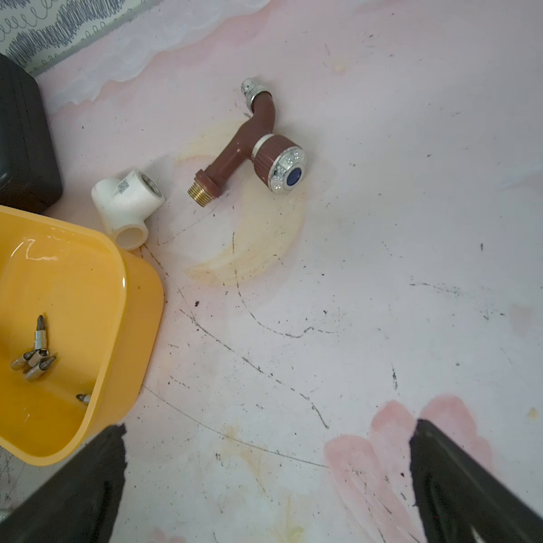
So is the white plastic tee pipe fitting left of the fingers, or right of them?
1. left 2. right

1

From the camera's perspective on the wrist, up or down to point at the brown tap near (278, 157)?
1. down 2. up

2

Given the gripper's current pointing direction, how far ahead of the fingertips is the white plastic tee pipe fitting?
1. 147.2 cm 2. 39.5 cm 3. 76.3 cm 4. 20.5 cm

4

State the lateral offset of the brown tap with respect to the gripper tips.

0.9 cm right

How far ahead along the tool axis is the brown tap from the TCP?
1. 17.5 cm 2. 25.9 cm

1

The white plastic tee pipe fitting relative to the end effector axis, up/down, as seen from the wrist camera?

1.6 cm up

